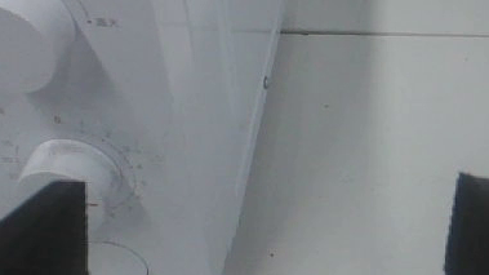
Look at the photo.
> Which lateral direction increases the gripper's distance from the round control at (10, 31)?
right
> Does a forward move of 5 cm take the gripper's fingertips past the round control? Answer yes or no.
no
